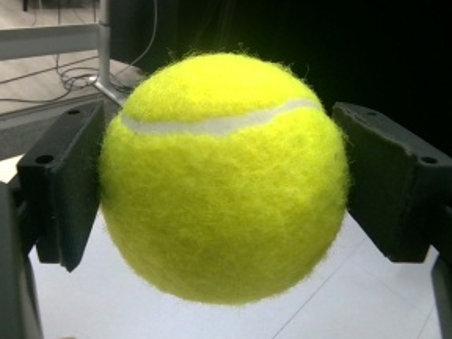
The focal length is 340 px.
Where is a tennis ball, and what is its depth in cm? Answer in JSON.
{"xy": [225, 168], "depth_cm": 5.8}
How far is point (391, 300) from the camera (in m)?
0.363
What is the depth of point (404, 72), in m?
1.025
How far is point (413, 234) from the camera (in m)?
0.075
